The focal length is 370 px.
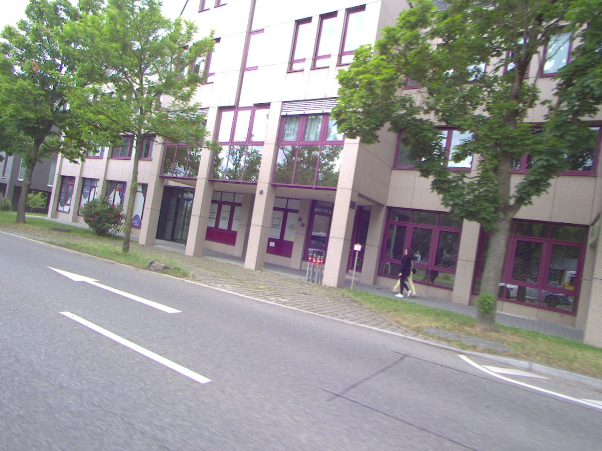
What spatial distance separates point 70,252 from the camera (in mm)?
12319

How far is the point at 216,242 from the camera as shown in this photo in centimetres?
2145

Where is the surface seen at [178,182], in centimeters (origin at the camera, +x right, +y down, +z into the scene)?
(-681, -232, 2074)

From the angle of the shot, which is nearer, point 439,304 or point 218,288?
point 218,288

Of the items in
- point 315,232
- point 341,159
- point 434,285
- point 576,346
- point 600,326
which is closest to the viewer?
point 576,346

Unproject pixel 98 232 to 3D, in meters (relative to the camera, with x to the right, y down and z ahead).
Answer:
(-10.71, 0.35, 19.84)

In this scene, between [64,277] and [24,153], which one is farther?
[24,153]

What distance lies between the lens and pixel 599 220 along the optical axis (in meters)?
9.80

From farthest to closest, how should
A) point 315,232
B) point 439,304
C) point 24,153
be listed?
point 24,153
point 315,232
point 439,304

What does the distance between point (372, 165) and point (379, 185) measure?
1.06m

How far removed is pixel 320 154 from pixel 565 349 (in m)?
9.61

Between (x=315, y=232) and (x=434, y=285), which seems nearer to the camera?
(x=434, y=285)

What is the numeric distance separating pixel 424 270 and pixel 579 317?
512 cm

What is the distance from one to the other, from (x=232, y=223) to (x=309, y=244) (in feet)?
17.5

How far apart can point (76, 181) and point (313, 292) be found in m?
27.6

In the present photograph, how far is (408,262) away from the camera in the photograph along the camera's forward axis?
42.1ft

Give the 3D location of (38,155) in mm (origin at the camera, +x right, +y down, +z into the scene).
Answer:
(-14518, -3739, 20920)

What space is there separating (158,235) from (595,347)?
73.0ft

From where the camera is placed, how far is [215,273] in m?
12.1

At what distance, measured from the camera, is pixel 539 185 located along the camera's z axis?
748 centimetres

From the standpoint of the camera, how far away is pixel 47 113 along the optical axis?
1727cm

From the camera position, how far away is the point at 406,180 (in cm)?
1528

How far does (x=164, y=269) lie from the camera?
10.5 metres
